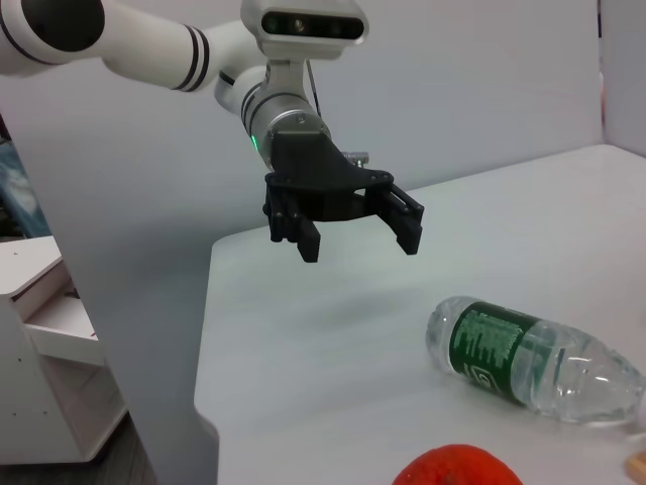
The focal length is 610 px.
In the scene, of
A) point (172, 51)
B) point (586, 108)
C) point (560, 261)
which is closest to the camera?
point (172, 51)

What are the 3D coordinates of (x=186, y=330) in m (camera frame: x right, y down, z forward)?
(-0.220, 0.133, 0.940)

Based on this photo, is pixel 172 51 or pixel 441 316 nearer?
pixel 441 316

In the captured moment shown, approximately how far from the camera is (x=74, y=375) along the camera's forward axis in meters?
1.492

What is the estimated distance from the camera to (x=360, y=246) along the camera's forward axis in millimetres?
753

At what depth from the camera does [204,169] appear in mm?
846

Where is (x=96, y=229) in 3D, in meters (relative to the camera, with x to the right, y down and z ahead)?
(-0.326, -0.020, 0.860)

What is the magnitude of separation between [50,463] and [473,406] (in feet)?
4.605

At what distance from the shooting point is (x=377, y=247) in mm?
740

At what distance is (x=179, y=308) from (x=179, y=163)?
0.741 feet

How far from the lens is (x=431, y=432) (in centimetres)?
43.2

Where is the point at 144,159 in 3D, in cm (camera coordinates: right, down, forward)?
(-25.0, -11.5, 82.9)

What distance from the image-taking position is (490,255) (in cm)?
66.2

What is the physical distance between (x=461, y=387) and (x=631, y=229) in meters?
0.308

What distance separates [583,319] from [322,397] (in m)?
0.230

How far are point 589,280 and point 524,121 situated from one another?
37.7cm

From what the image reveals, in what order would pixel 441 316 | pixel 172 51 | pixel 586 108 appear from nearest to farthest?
pixel 441 316 → pixel 172 51 → pixel 586 108

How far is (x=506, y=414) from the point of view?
1.423ft

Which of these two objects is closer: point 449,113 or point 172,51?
point 172,51

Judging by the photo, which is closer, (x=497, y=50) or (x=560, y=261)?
(x=560, y=261)

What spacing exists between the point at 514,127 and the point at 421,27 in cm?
20.0

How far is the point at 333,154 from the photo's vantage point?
1.551 ft

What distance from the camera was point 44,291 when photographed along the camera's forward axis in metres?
1.416
